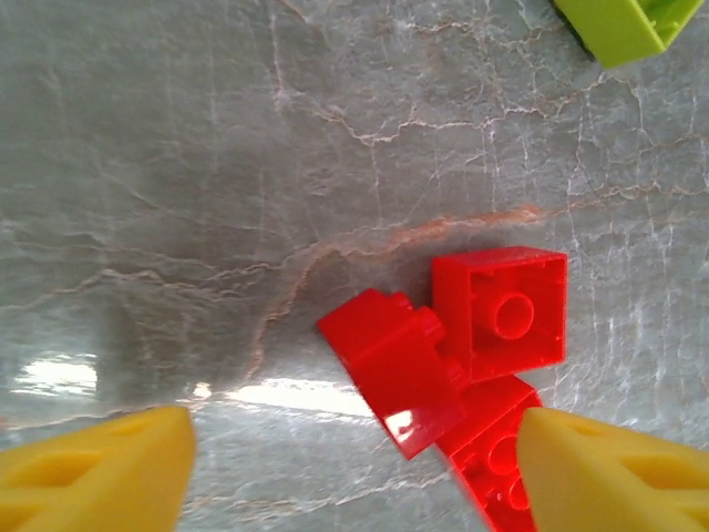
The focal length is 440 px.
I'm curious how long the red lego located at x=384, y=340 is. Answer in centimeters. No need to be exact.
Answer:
4
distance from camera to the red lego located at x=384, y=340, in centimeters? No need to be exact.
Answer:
10
